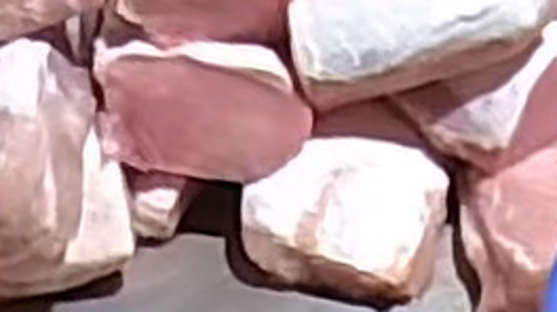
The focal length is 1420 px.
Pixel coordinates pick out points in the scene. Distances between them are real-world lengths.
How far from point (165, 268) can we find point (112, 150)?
83 mm

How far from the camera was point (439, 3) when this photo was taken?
0.81 meters

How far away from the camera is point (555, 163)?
842 mm

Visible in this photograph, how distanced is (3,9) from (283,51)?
0.553 feet

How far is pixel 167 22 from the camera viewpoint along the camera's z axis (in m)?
0.84

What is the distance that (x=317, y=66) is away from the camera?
2.692 ft

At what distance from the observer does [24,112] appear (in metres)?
0.78

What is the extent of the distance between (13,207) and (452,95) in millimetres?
267

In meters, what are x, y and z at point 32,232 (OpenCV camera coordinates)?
(-0.134, 0.042, 0.775)

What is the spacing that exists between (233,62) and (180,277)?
136mm

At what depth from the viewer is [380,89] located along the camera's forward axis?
32.86 inches

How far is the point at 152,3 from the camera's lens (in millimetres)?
828

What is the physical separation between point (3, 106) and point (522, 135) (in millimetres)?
303

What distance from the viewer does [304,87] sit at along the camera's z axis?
832 mm

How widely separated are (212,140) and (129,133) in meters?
0.05

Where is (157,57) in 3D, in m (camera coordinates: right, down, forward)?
(-0.072, -0.058, 0.834)

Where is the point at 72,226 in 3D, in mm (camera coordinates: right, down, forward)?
(-113, 39, 784)

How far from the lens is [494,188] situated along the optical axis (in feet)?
2.74
